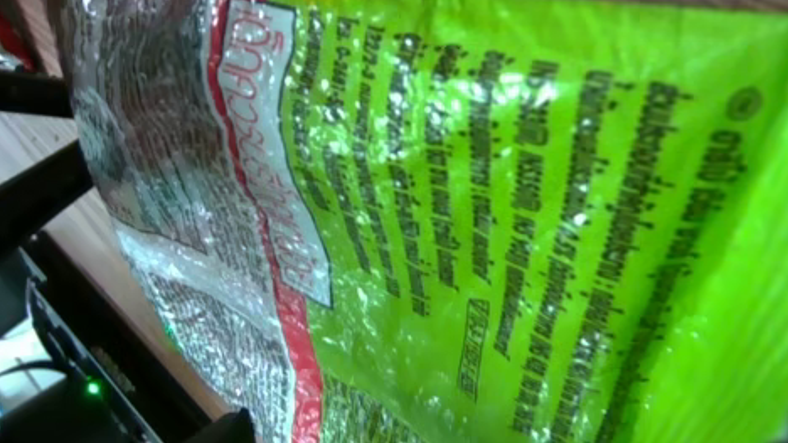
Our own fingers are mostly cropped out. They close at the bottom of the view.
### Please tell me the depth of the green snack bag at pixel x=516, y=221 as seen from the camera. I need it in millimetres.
Maybe 67 millimeters.

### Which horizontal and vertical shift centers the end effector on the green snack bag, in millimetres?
Shift 12 millimeters to the right and 45 millimeters up.

